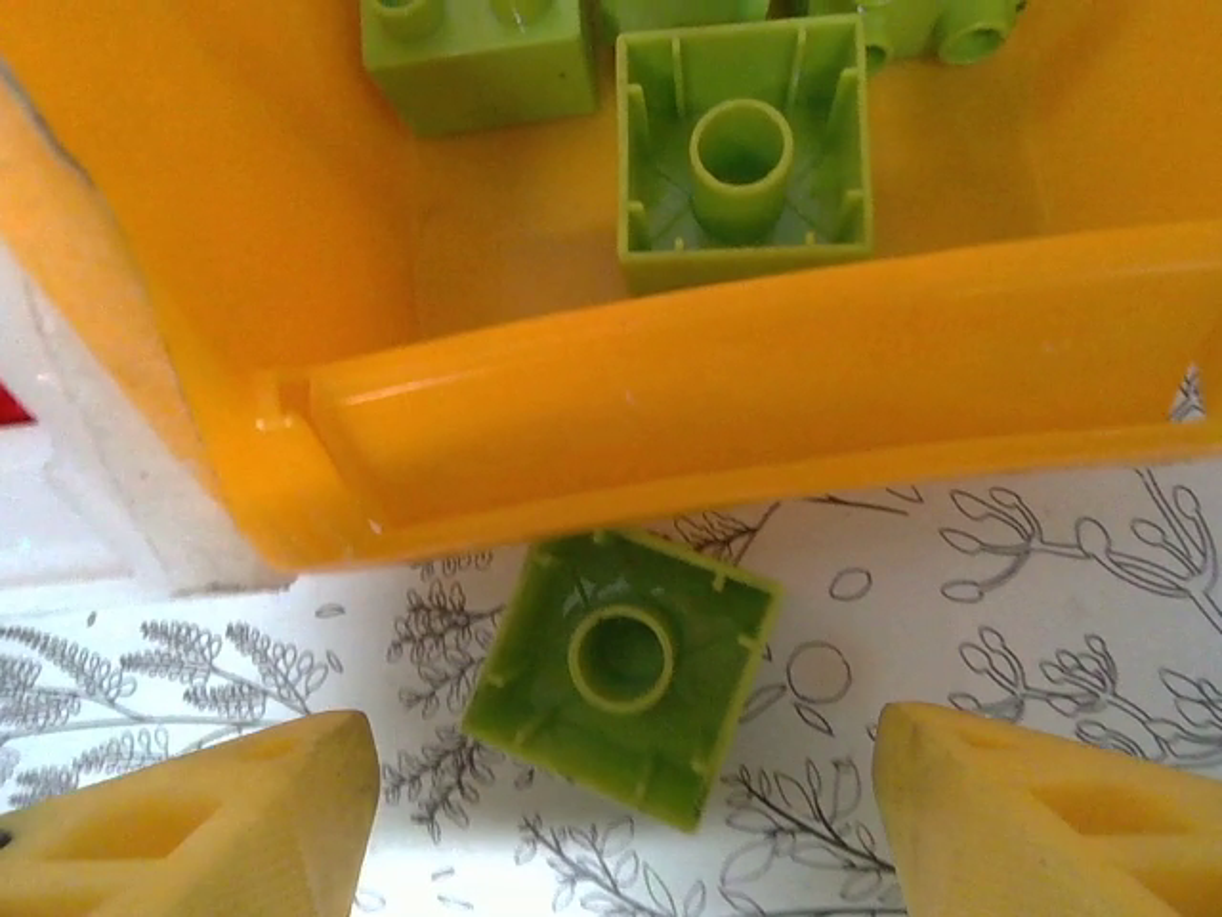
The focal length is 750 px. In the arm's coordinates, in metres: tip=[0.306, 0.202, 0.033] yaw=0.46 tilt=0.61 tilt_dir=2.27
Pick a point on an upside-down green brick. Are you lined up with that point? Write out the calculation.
Upside-down green brick: at (625, 669)
Spot straight below the gripper: (626, 742)
Offset right in the picture ≈ 0.000 m
Offset up in the picture ≈ 0.008 m
Picture right, in the arm's axes = (cos(yaw), sin(yaw)) = (cos(0.46), sin(0.46)) = (0.896, 0.444)
Picture up, in the arm's axes = (-sin(yaw), cos(yaw)) = (-0.444, 0.896)
Move = offset right × picture right + offset up × picture up = 0.000 × (0.896, 0.444) + 0.008 × (-0.444, 0.896) = (-0.004, 0.007) m
Target = tip + move = (0.306, 0.202) + (-0.004, 0.007) = (0.302, 0.209) m
Distance to move = √((-0.004)² + 0.007²) = 0.008 m
Lined up (within 0.02 m)? 0.008 < 0.02, so yes
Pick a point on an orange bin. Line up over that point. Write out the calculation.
Orange bin: at (764, 383)
Spot straight below the gripper: (626, 742)
Offset right in the picture ≈ 0.019 m
Offset up in the picture ≈ 0.039 m
Picture right, in the arm's axes = (cos(yaw), sin(yaw)) = (cos(0.46), sin(0.46)) = (0.896, 0.444)
Picture up, in the arm's axes = (-sin(yaw), cos(yaw)) = (-0.444, 0.896)
Move = offset right × picture right + offset up × picture up = 0.019 × (0.896, 0.444) + 0.039 × (-0.444, 0.896) = (0.000, 0.043) m
Target = tip + move = (0.306, 0.202) + (0.000, 0.043) = (0.306, 0.245) m
Distance to move = √(0.000² + 0.043²) = 0.043 m
Lined up before moving (within 0.02 m)? 0.043 ≥ 0.02, so no
